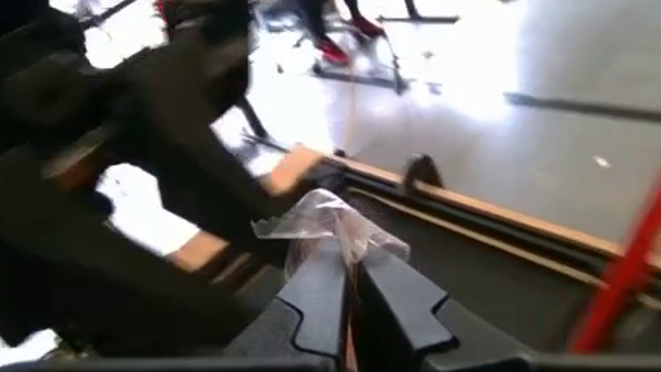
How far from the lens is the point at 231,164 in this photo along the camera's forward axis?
13.8 centimetres

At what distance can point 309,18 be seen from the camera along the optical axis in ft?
10.047

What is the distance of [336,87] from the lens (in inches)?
123.57

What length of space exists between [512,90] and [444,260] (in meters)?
1.965

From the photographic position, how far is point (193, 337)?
0.387ft

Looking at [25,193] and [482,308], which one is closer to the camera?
[25,193]

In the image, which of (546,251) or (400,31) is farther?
(400,31)

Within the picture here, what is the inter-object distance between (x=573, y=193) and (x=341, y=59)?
6.547 ft

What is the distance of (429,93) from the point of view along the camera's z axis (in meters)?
2.611

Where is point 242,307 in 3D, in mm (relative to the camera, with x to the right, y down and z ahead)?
(-21, 29, 117)

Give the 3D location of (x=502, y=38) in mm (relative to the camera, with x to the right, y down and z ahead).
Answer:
(950, -819, 2754)

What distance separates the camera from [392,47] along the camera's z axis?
3.217m

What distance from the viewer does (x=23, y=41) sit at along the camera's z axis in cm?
13.8

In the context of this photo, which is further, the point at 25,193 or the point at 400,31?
the point at 400,31

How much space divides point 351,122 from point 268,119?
673mm

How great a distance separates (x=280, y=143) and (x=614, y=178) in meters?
1.719

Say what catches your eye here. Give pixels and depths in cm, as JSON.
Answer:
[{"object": "silvery sweet", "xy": [327, 226], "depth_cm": 10.8}]

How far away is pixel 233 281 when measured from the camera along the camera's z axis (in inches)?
25.62
